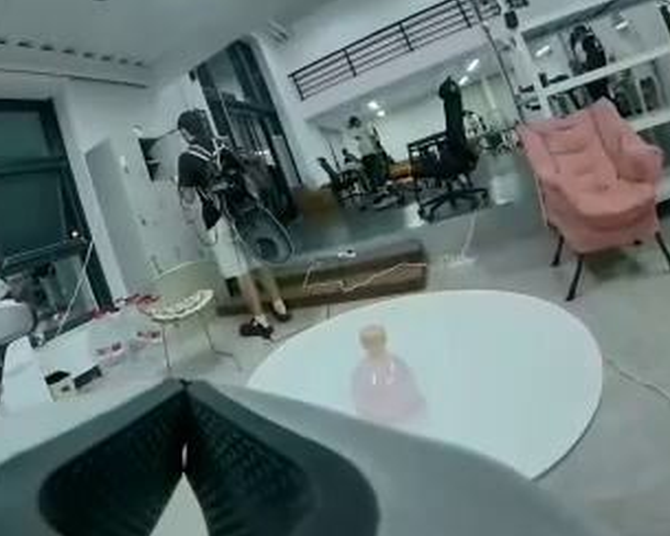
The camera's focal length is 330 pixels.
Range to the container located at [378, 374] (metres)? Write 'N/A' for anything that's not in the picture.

0.40

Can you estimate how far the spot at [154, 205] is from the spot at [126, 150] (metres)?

0.54

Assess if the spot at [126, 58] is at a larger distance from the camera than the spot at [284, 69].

no

